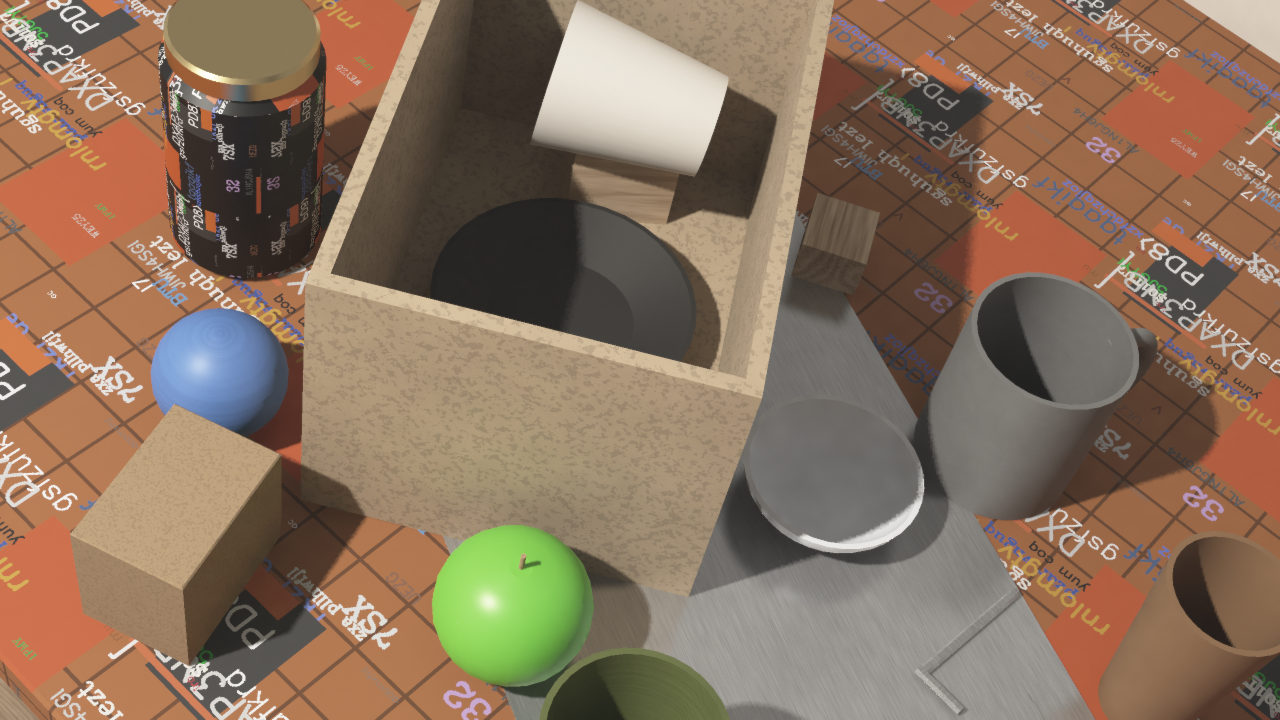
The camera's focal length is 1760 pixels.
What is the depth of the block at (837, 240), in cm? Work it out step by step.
Physical size ≈ 5.1 cm
Opposite edges: (823, 285), (849, 203)
Size in the image = sqrt((849 - 823)^2 + (285 - 203)^2) = 86 px
Depth = focal length * physical size / size in the image = 1760 * 5.1 / 86 = 104.4 cm
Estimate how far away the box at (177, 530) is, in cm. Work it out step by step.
Physical size ≈ 10.7 cm
Opposite edges: (111, 626), (243, 437)
Size in the image = sqrt((243 - 111)^2 + (626 - 437)^2) = 231 px
Depth = focal length * physical size / size in the image = 1760 * 10.7 / 231 = 81.5 cm
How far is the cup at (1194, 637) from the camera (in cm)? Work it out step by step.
Physical size ≈ 5.7 cm
Opposite edges: (1141, 608), (1255, 672)
Size in the image = sqrt((1255 - 1141)^2 + (672 - 608)^2) = 131 px
Depth = focal length * physical size / size in the image = 1760 * 5.7 / 131 = 76.6 cm
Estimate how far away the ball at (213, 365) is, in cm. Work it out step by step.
Physical size ≈ 6.4 cm
Opposite edges: (156, 350), (286, 385)
Size in the image = sqrt((286 - 156)^2 + (385 - 350)^2) = 135 px
Depth = focal length * physical size / size in the image = 1760 * 6.4 / 135 = 83.4 cm
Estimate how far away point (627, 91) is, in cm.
92.8
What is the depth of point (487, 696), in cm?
83.3
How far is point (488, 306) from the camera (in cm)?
96.1
